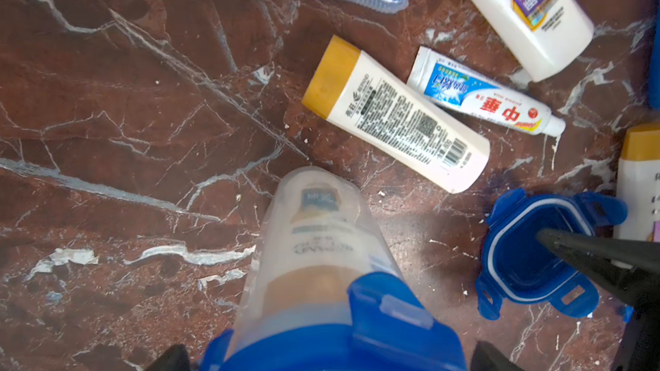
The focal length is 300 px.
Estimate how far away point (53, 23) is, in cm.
17.7
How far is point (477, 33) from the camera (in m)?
0.193
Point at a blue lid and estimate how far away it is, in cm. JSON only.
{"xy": [526, 274], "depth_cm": 24.4}
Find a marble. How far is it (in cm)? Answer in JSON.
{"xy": [108, 126], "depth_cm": 19.5}
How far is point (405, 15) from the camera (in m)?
0.188
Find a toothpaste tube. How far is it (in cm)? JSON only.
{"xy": [463, 91], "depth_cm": 19.3}
